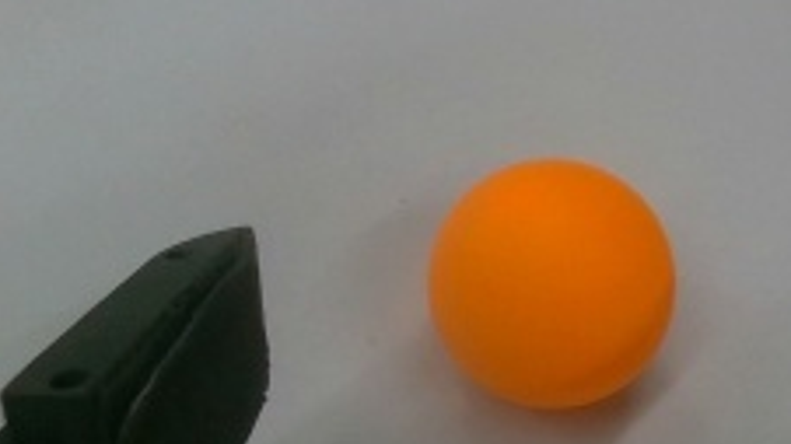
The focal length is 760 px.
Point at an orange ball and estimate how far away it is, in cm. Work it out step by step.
Pixel: (551, 263)
Edges: (553, 162), (553, 407)
Size in pixels = 407 - 162 = 245 px
Actual size: about 3.7 cm
Depth = focal length * actual size / size in pixels = 760 * 3.7 / 245 = 11.5 cm
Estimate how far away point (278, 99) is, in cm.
16.3
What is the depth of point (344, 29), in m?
0.18
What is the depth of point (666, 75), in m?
0.18
